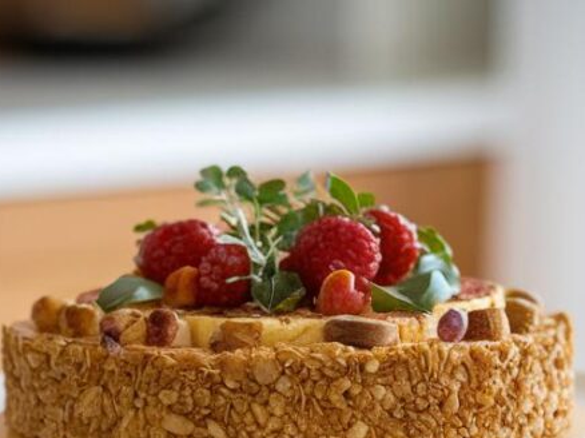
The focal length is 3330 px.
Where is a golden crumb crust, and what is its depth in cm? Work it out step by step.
Position in the image: (287, 399)
Edge pixels: (4, 403), (570, 394)
Span in the image = sqrt((570 - 4)^2 + (403 - 394)^2) = 566 px
True span ≈ 18.1 cm
Depth = focal length * true span / span in the image = 3330 * 18.1 / 566 = 106.5 cm
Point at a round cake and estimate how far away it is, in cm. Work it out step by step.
Position in the image: (287, 345)
Edge pixels: (4, 345), (570, 345)
Span in the image = 570 - 4 = 566 px
True span ≈ 18.4 cm
Depth = focal length * true span / span in the image = 3330 * 18.4 / 566 = 108.3 cm
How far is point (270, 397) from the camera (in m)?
1.048
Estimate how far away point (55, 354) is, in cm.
108.1
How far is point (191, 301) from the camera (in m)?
1.107
